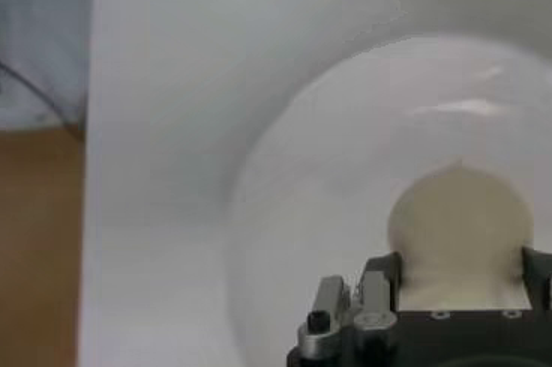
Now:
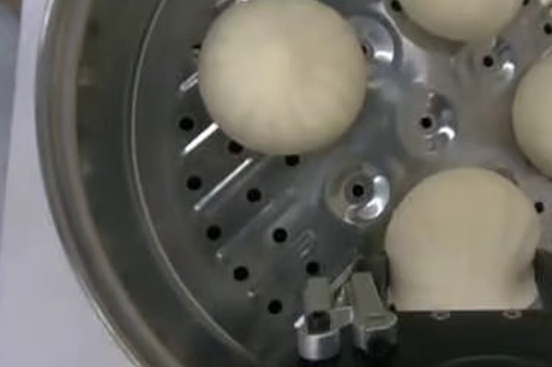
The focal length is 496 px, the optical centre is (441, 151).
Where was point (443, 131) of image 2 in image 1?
out of view
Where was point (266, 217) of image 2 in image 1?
out of view
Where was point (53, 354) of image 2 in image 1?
out of view
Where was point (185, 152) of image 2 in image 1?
out of view
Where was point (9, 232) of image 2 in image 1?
out of view
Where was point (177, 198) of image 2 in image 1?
out of view
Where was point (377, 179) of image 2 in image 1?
out of view
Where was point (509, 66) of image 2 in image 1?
out of view
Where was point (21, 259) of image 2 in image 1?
out of view
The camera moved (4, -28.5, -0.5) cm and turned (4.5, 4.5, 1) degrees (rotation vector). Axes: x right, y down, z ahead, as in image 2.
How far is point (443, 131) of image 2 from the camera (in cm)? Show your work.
Same point in image 1: out of view, so can't triangulate
Depth ~ 26.9 cm
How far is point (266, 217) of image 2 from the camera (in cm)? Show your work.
Same point in image 1: out of view, so can't triangulate
Depth ~ 23.8 cm
